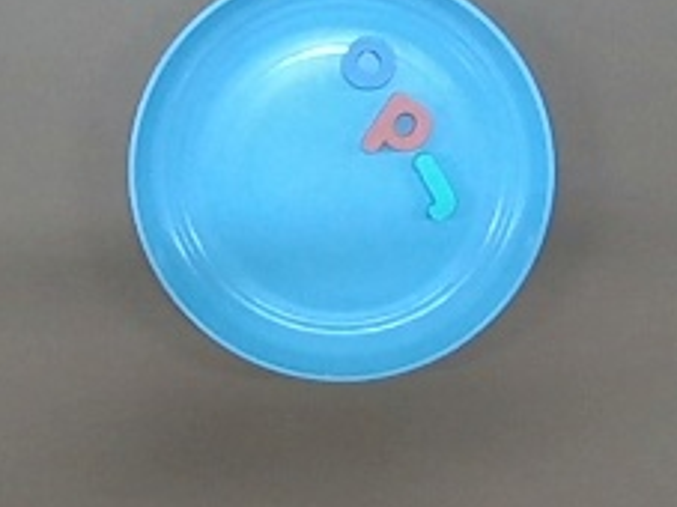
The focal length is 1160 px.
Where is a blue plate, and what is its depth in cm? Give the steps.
Pixel: (338, 138)
Opposite edges: (129, 171), (553, 171)
Apparent size = 553 - 129 = 424 px
Real size ≈ 19.7 cm
Depth = focal length × real size / apparent size = 1160 × 19.7 / 424 = 53.9 cm
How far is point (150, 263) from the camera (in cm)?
57.1
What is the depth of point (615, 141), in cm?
55.9
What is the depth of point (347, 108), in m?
0.548
